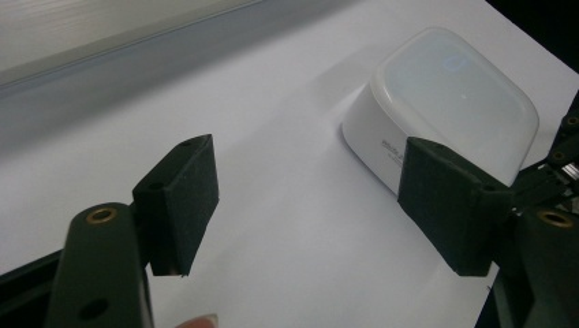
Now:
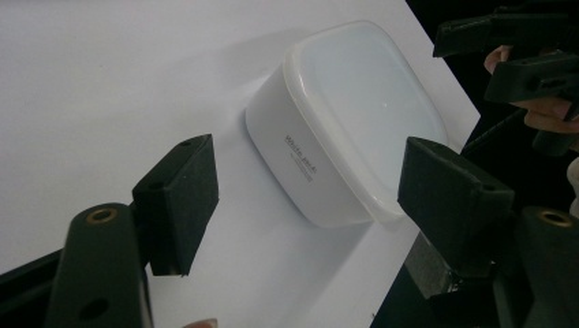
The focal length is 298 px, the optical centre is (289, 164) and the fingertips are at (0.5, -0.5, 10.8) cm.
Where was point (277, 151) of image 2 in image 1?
[376, 153]
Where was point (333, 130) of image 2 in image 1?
[423, 128]
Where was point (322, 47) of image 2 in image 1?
[400, 59]
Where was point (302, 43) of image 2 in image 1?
[385, 61]
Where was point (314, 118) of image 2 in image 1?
[404, 120]
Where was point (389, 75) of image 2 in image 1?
[464, 71]
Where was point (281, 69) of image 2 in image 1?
[370, 85]
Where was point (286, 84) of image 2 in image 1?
[376, 97]
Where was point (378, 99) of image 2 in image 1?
[458, 94]
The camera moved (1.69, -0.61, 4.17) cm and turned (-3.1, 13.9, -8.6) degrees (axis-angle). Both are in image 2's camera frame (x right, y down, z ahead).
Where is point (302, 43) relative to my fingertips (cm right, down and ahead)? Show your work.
Match in image 1: (385, 61)
Lens distortion: small
Without the rotation = (385, 61) rotated by (3.1, -13.9, 8.6) degrees = (326, 58)
Parallax in x = 326 - 302 = 24 px
Pixels from centre = 326 - 289 = 37 px
Depth = (focal length * move right - pixels from centre * move ahead) / parallax = (298 * 1.69 - 37 * 4.17) / 24 = (503.62 - 154.29) / 24 = 349.33 / 24 = 14.6 cm
Right of the camera = (x - centre x) * depth / focal length = (302 - 289) * 14.6 / 298 = 0.6 cm
Down from the camera = (y - centre y) * depth / focal length = (43 - 164) * 14.6 / 298 = -5.9 cm
Offset = (right, down, depth) - fingertips = (0.6, -5.9, 14.6) - (0.5, -0.5, 10.8) = (0.1, -5.4, 3.8) cm
Is that point where the fingertips would close? no
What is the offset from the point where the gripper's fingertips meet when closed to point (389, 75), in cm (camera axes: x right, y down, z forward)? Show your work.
Match in image 1: (464, 71)
Lens distortion: small
Without the rotation = (464, 71) rotated by (3.1, -13.9, 8.6) degrees = (391, 84)
Parallax in y = 84 - 75 = 9 px, too small to triangulate
Depth by eye: about 19.6 cm
Right of the camera = (x - centre x) * depth / focal length = (389 - 289) * 19.6 / 298 = 6.6 cm
Down from the camera = (y - centre y) * depth / focal length = (75 - 164) * 19.6 / 298 = -5.9 cm
Offset = (right, down, depth) - fingertips = (6.6, -5.9, 19.6) - (0.5, -0.5, 10.8) = (6.1, -5.4, 8.8) cm
Is that point where the fingertips would close? no
